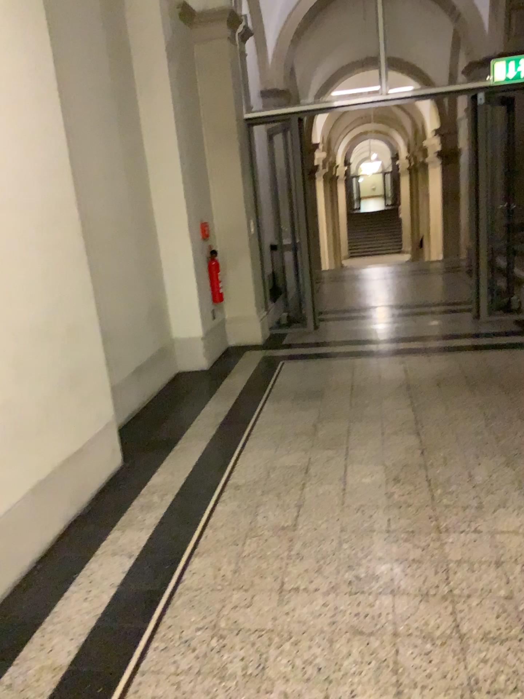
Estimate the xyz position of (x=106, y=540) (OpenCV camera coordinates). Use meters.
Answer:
(-0.68, 0.88, 2.57)

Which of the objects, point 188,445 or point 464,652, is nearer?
point 464,652

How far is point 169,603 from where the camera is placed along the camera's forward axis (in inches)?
83.6

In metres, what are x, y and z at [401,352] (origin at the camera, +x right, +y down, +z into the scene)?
(1.20, 0.09, 4.95)

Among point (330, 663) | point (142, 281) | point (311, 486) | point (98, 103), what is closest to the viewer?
point (330, 663)

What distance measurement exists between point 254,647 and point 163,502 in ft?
3.61

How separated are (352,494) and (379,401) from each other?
1279 mm

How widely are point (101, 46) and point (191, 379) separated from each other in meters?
2.59

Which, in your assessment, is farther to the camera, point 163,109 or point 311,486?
point 163,109

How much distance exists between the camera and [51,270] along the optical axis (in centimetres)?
276

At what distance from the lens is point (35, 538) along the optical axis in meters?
2.49

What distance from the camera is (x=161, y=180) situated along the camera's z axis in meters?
4.78

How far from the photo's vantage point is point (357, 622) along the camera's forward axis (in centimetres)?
195

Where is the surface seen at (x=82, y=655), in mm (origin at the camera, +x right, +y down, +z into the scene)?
(-590, 1033, 1913)

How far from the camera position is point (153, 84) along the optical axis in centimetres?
464

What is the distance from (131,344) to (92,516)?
1782 mm

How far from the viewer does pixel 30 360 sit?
2545 millimetres

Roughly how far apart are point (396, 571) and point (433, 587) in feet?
0.51

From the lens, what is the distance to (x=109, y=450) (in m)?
3.27

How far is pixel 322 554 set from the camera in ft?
7.67

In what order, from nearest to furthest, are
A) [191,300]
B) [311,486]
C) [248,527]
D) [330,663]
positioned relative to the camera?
[330,663]
[248,527]
[311,486]
[191,300]

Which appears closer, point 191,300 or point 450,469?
point 450,469

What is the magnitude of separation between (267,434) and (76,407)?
1209 mm
